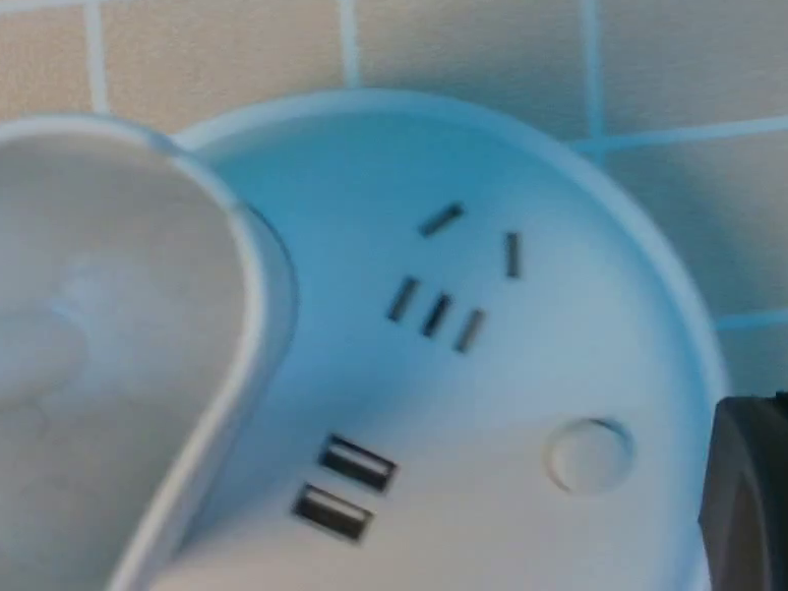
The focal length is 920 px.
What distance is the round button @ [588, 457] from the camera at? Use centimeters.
15.2 centimeters
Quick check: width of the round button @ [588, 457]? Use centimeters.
1.5 centimeters
